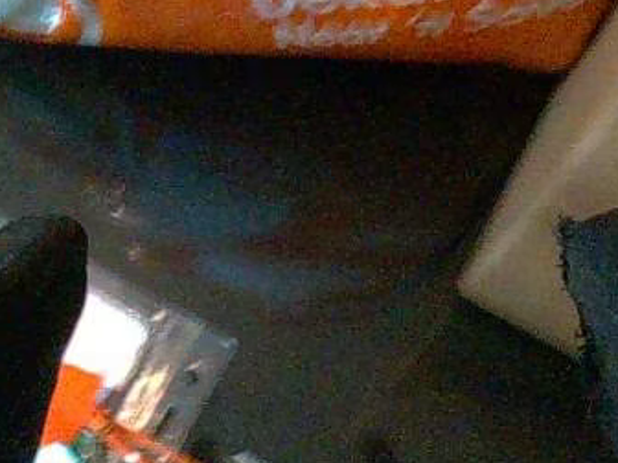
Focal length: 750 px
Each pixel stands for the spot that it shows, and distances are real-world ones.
direct distance pixel [113, 33]–pixel [212, 142]	4.1 centimeters
pixel [6, 285] camera distance	7.7 centimeters
measured depth of pixel [221, 390]	19.0 centimeters
